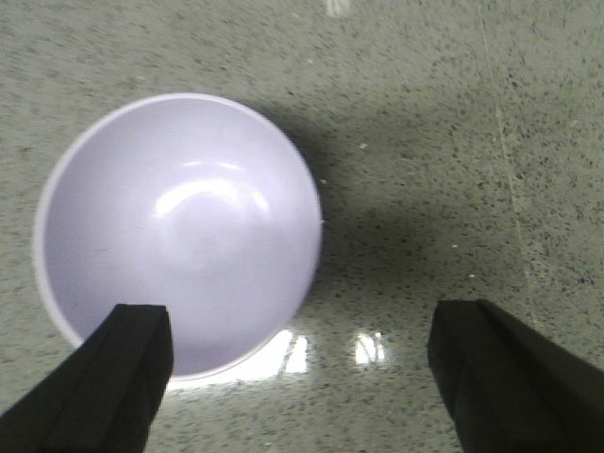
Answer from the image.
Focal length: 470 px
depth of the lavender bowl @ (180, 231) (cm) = 26
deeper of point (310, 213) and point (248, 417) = point (248, 417)
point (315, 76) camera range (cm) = 28
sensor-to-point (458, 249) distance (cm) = 27
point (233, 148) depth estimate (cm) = 25
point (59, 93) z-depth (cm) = 29
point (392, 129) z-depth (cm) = 28
